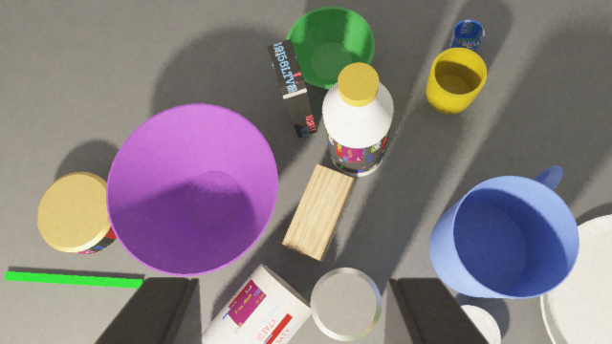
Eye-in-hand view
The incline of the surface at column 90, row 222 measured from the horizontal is 0°.
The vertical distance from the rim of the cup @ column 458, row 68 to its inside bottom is 4.9 cm.
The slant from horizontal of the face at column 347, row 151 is 90°.
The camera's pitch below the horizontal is 75°.
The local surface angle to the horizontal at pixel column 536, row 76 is 0°.
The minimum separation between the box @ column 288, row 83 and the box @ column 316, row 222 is 4.4 cm.
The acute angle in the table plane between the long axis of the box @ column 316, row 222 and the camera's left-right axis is 67°.
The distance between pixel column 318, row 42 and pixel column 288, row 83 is 16.7 cm.
